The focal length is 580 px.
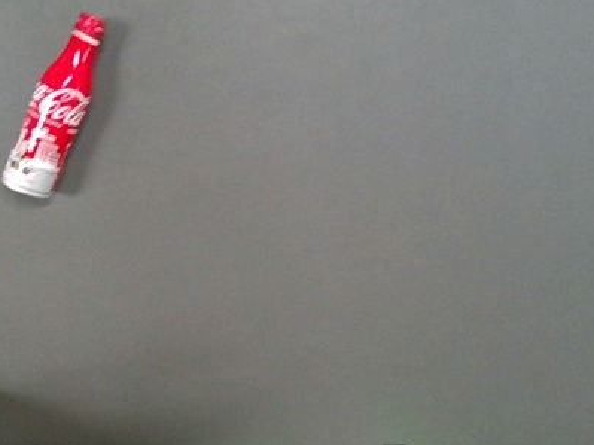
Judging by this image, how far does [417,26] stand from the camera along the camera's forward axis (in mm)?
621

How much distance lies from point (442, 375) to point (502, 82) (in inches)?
13.42

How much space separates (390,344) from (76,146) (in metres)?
0.423

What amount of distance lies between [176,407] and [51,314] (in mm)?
184

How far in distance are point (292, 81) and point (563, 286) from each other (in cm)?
39.2

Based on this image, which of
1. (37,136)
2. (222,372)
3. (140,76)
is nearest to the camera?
(37,136)

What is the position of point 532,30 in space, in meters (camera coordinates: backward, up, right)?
(-0.634, 0.199, 0.243)

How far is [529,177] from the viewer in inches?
26.10

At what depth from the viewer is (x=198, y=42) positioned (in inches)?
23.66

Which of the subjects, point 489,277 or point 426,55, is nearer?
point 426,55

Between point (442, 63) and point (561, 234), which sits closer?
point (442, 63)

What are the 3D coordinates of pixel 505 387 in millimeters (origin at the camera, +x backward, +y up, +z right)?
(-711, -202, 252)

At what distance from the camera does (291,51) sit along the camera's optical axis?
0.613m

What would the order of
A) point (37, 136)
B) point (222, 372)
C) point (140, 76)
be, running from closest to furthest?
point (37, 136)
point (140, 76)
point (222, 372)

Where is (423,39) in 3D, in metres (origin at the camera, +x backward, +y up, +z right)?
(-0.624, 0.190, 0.130)

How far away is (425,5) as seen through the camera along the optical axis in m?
0.618

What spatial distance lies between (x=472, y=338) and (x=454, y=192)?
0.582 feet

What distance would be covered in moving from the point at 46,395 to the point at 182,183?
0.301 m

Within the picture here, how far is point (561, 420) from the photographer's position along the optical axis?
728 mm

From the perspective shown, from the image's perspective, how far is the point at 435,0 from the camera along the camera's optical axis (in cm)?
61.8

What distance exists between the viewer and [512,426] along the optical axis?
28.42 inches

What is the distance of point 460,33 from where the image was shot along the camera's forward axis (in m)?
0.627

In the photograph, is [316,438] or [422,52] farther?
[316,438]
